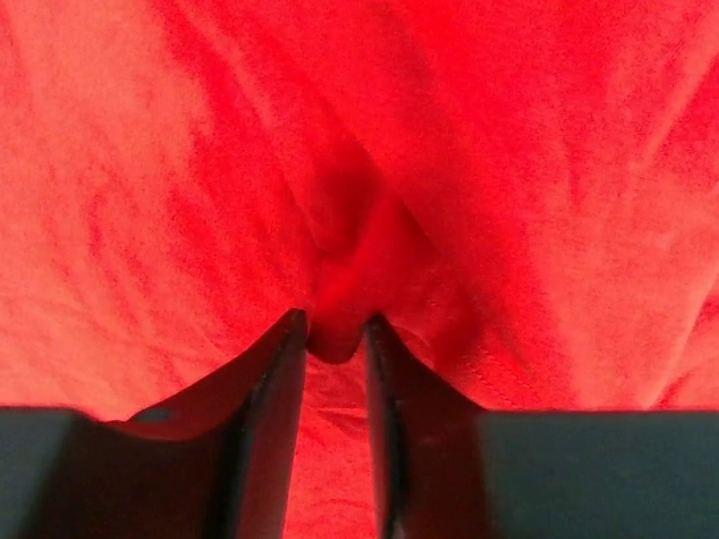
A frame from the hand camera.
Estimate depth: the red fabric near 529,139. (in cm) approx. 11 centimetres
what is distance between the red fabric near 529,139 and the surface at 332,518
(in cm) approx. 17 centimetres
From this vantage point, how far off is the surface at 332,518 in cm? approx. 21 centimetres
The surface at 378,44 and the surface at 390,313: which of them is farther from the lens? the surface at 390,313
